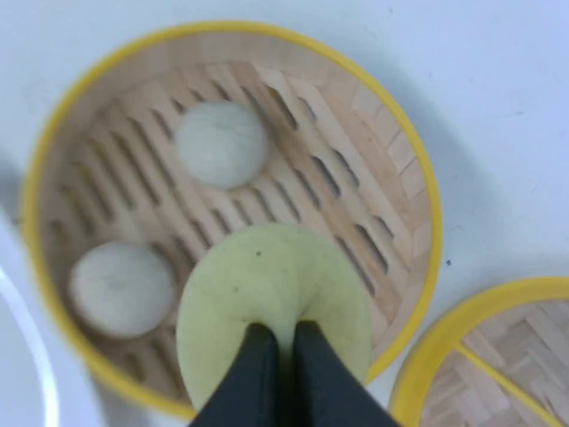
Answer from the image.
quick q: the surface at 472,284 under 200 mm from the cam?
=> No
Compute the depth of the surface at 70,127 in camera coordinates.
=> 299 mm
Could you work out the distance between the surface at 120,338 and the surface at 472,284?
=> 222 mm
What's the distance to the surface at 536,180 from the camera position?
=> 379 mm
